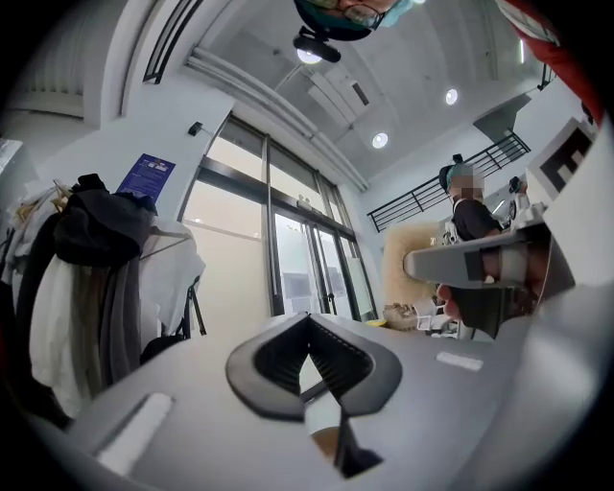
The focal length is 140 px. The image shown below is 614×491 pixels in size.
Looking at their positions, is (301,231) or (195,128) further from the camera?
(301,231)

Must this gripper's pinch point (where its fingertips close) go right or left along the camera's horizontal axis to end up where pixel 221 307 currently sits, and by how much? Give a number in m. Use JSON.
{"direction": "left", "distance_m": 0.696}

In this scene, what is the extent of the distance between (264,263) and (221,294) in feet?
1.85

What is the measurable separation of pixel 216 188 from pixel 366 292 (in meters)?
3.31

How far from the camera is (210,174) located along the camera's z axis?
133.4 cm

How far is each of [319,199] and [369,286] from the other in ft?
7.55

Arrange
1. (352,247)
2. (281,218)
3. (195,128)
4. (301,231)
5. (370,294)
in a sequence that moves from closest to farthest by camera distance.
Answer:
(195,128), (281,218), (301,231), (370,294), (352,247)

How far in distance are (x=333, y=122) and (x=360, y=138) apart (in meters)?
1.14

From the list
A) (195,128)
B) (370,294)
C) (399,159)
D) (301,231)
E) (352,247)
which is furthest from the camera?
(399,159)

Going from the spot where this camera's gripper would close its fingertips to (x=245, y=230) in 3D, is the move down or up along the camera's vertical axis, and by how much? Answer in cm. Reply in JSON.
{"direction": "up", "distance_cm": 20.2}

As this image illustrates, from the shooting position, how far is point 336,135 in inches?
145.33

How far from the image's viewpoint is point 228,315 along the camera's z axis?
105.2cm

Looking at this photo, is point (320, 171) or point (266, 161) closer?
point (266, 161)

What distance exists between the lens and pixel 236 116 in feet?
6.88

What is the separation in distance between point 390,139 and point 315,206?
404.7cm

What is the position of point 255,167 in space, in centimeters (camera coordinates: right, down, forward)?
(-77.9, -121.0, 205.4)

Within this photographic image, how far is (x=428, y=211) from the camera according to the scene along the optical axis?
338.8 cm

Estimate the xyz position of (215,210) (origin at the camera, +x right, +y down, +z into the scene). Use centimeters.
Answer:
(-92.4, -34.7, 133.1)

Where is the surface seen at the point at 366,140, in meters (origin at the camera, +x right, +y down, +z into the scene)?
(1.997, -3.424, 3.965)

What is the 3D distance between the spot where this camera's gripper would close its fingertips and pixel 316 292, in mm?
1893

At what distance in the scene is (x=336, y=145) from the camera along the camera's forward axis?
400.7 cm

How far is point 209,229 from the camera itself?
1.22m

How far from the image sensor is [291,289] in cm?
161.6

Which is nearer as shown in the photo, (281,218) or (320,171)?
(281,218)

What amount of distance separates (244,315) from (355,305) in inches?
74.87

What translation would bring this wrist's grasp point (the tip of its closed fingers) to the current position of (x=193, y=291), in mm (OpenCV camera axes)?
(-497, 152, 414)

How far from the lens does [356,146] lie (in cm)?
411.3
